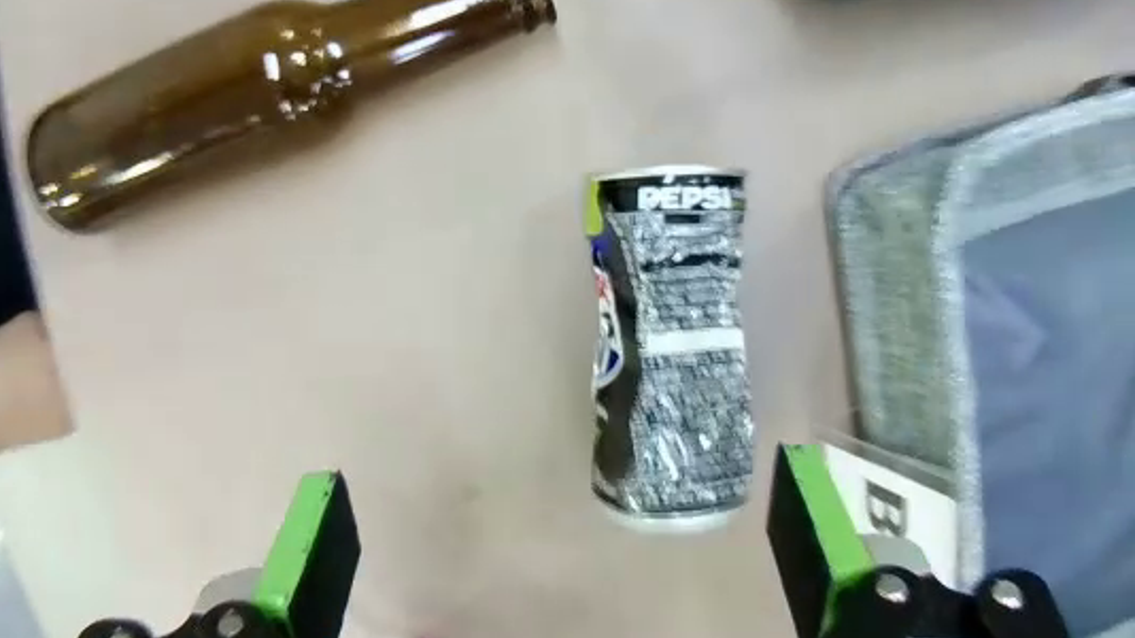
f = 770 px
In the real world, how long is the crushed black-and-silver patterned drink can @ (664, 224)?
Somewhere around 10.7 centimeters.
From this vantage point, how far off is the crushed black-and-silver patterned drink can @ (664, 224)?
Roughly 21.4 centimeters from the viewpoint.
